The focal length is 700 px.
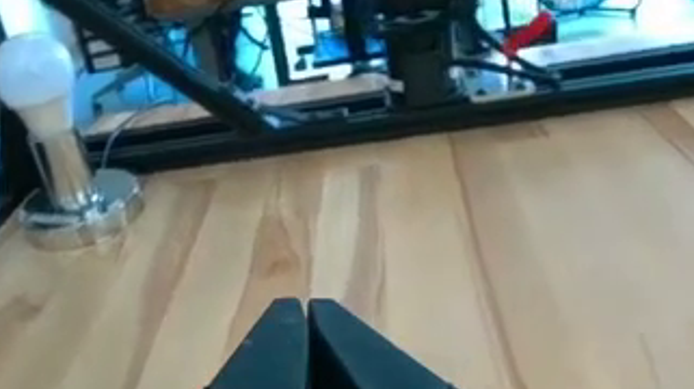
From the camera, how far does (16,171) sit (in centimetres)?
58.2

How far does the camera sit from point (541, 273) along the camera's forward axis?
396mm

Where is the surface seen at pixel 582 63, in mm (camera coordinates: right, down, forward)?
(194, -109, 622)

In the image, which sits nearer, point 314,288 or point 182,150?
point 314,288

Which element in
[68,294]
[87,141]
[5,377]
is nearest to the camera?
[5,377]

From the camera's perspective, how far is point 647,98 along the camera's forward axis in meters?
0.578

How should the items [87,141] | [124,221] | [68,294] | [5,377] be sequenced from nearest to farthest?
[5,377] < [68,294] < [124,221] < [87,141]

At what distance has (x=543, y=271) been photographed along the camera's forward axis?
39.8 cm

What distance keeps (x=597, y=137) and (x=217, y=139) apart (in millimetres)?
300

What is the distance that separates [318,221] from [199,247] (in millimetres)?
84

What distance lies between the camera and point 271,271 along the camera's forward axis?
0.438 metres

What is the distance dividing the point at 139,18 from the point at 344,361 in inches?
66.96

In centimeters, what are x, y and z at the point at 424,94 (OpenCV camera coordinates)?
(6.1, -8.1, 58.7)

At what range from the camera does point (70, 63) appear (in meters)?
0.488

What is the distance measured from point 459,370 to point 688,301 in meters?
0.117

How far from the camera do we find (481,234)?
0.440 m

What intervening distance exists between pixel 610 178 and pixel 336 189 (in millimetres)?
184

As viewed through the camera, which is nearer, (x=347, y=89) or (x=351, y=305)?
(x=351, y=305)

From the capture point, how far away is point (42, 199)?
1.775 feet

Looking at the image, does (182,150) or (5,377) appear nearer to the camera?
(5,377)

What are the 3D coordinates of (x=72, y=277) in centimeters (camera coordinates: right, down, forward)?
(-18.9, 5.7, 46.4)

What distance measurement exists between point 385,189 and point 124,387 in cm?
24.2

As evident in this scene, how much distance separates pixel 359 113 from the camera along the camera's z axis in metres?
0.610
